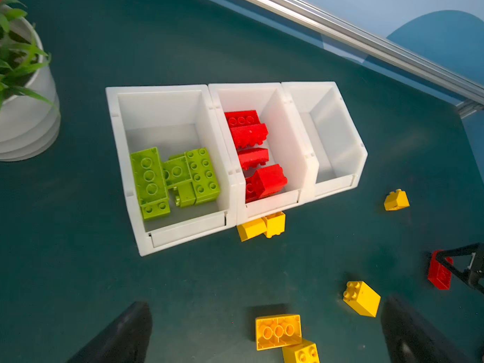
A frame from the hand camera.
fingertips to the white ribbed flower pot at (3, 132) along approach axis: 14.9 cm
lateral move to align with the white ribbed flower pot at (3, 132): left by 23.3 cm
